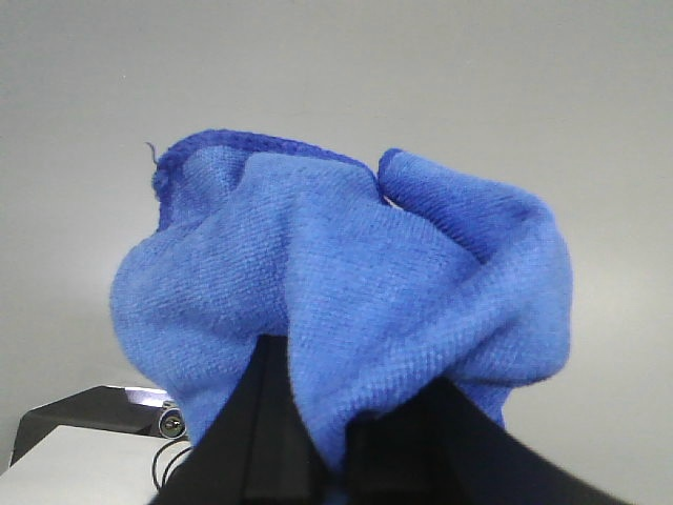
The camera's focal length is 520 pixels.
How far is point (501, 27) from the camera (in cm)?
126.7
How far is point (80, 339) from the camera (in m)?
1.06
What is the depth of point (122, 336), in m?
0.12
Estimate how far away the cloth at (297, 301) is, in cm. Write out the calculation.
Real size ≈ 10.7 cm
Endpoints: (115, 281), (568, 332)
Size in pixels = sqrt((568 - 115)^2 + (332 - 281)^2) = 456 px
Depth = focal length * real size / size in pixels = 520 * 10.7 / 456 = 12.2 cm
